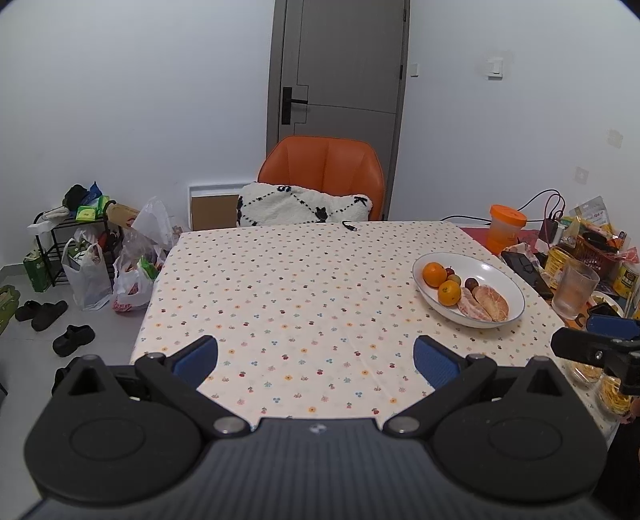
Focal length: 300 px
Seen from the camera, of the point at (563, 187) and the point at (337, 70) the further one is the point at (337, 70).
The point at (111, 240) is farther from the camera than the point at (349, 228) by 0.84 m.
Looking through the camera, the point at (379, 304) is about 0.45 m away.
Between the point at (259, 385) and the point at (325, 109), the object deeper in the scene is the point at (325, 109).
